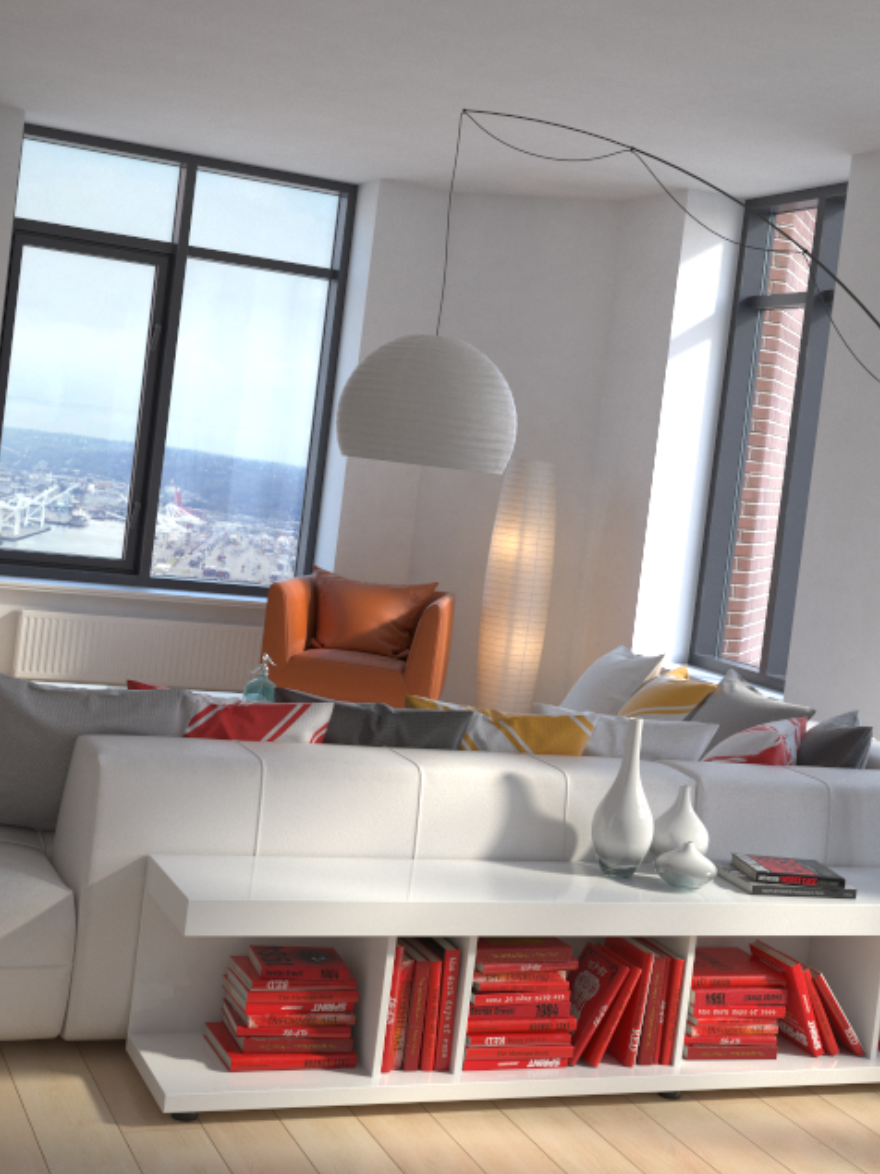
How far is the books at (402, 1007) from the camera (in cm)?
384.9
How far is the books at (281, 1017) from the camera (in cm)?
379.4
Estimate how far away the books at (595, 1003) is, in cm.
402.6
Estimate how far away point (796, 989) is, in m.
4.197
